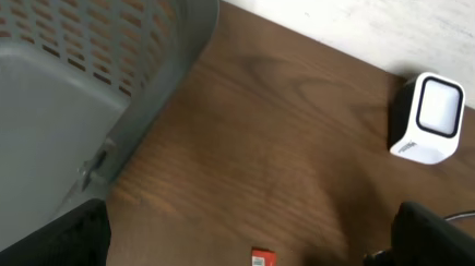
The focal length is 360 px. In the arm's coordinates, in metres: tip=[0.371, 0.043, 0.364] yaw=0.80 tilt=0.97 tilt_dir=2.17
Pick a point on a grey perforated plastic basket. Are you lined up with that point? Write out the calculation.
Grey perforated plastic basket: pixel (57, 2)
Spot straight below the gripper: (155, 264)
Error right in the image ≈ -0.143 m
Error up in the image ≈ 0.247 m
Image right, in the arm's axes = (cos(yaw), sin(yaw)) = (cos(0.80), sin(0.80)) = (0.697, 0.717)
Image up, in the arm's axes = (-sin(yaw), cos(yaw)) = (-0.717, 0.697)
Move = error right · image right + error up · image up = -0.143 · (0.697, 0.717) + 0.247 · (-0.717, 0.697) = (-0.277, 0.070) m
Target = tip + move = (0.371, 0.043) + (-0.277, 0.070) = (0.094, 0.113) m
Length of the move = √((-0.277)² + 0.070²) = 0.286 m
Lined up (within 0.02 m)? 0.286 ≥ 0.02, so no
